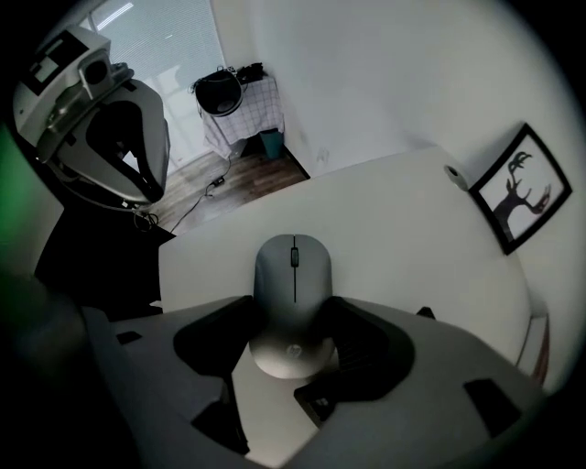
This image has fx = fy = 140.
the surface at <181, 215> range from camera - 1210 mm
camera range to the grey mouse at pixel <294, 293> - 89 mm
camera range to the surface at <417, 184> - 160 mm
